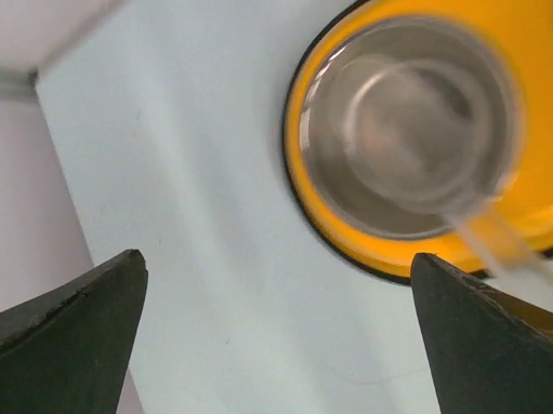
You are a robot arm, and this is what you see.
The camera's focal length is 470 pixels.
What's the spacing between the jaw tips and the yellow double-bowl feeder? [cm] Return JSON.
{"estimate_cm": 19.4}

